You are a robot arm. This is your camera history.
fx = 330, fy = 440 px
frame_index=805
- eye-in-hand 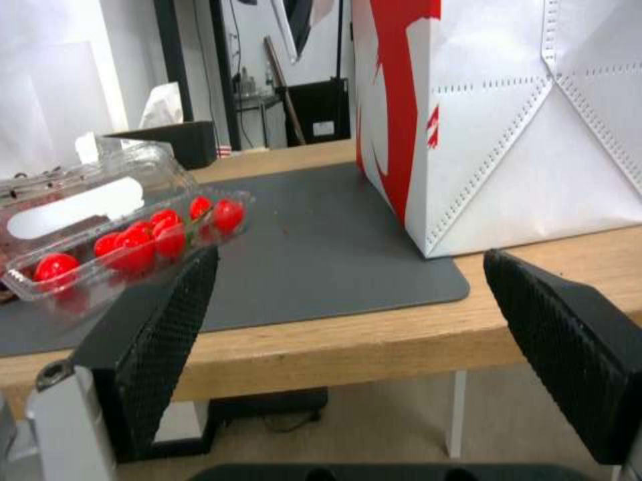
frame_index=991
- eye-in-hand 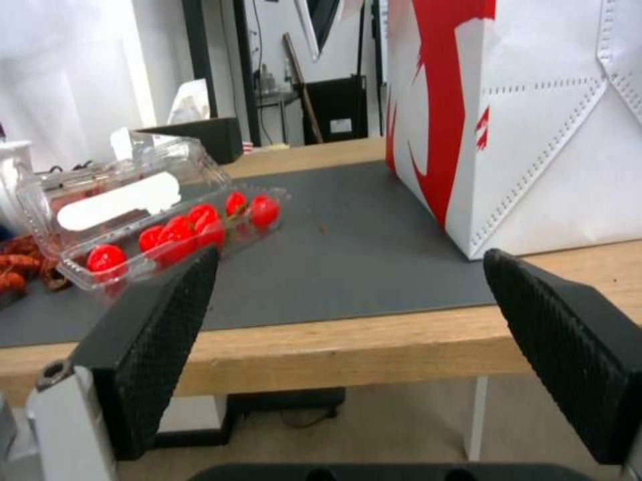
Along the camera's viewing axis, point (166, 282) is 92 mm out.
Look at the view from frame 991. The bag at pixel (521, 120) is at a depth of 222 mm.
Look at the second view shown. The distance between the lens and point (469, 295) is 220 mm.
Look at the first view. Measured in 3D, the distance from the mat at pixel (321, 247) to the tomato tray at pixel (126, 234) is 173 mm.
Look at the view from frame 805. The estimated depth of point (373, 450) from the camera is 1082 mm.
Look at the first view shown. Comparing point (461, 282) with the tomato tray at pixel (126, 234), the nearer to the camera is point (461, 282).
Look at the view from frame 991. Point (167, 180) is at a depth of 399 mm.
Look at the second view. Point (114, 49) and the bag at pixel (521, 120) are 848 mm apart.
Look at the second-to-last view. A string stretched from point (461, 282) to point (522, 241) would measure 72 mm.
